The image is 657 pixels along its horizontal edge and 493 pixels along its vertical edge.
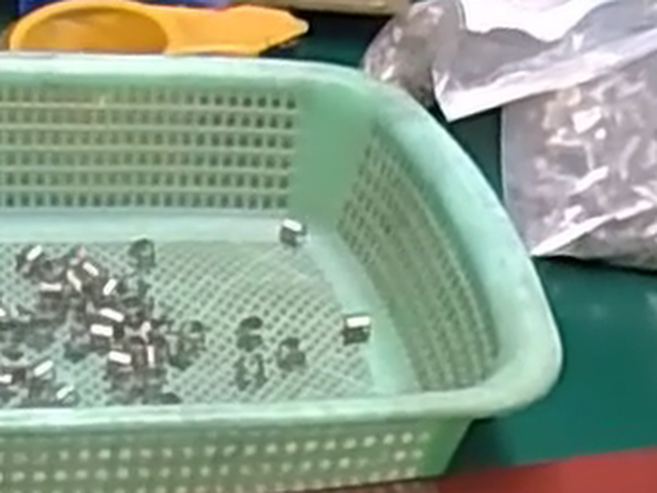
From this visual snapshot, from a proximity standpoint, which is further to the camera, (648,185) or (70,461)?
(648,185)

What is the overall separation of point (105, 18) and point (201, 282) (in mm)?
171

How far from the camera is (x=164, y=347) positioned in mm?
507

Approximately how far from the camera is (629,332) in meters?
0.609

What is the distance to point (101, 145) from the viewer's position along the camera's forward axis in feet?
1.799

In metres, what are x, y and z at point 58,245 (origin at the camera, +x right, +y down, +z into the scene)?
(-0.112, 0.000, 0.546)

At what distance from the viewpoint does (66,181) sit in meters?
0.555

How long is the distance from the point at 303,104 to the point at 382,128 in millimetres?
40

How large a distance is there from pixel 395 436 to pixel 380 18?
15.38 inches

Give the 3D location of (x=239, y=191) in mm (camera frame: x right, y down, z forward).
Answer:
(-39, -24, 577)

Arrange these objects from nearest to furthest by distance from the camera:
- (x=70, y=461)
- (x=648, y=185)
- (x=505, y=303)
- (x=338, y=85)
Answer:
1. (x=70, y=461)
2. (x=505, y=303)
3. (x=338, y=85)
4. (x=648, y=185)

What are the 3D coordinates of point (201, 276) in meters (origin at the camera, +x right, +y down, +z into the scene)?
(-0.052, 0.012, 0.547)

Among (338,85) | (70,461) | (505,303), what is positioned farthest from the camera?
(338,85)

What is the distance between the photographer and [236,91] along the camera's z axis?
1.816ft

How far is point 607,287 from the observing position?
61.1cm

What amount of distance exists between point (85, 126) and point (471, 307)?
0.588 ft

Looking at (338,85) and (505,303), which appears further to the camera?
(338,85)

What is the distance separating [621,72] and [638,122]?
0.110ft

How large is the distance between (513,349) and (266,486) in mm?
87

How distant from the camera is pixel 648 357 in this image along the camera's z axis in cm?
60.8

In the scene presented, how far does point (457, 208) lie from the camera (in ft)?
1.602
